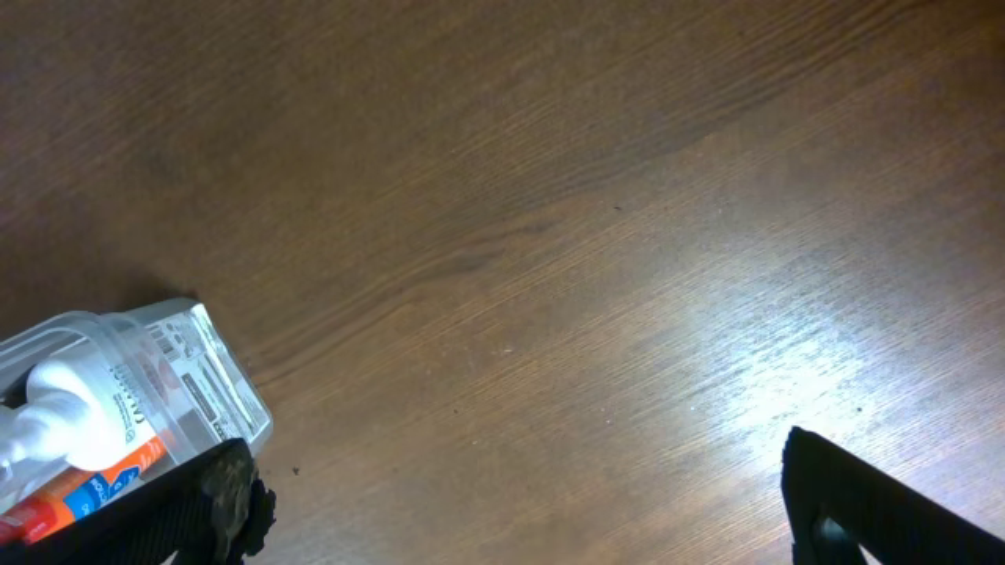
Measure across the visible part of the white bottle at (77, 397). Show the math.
Actual span ~ 6.0 cm
Opposite edges: (77, 346), (77, 466)
Span in pixels = 466 - 346 = 120 px
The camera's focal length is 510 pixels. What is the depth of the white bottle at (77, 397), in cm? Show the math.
Distance from the camera = focal length * actual span / span in pixels = 510 * 6.0 / 120 = 25.5 cm
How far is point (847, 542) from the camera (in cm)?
8.1
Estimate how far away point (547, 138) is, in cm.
32.0
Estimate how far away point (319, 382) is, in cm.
35.0
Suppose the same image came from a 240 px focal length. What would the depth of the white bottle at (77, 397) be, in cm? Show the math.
Distance from the camera = focal length * actual span / span in pixels = 240 * 6.0 / 120 = 12.0 cm
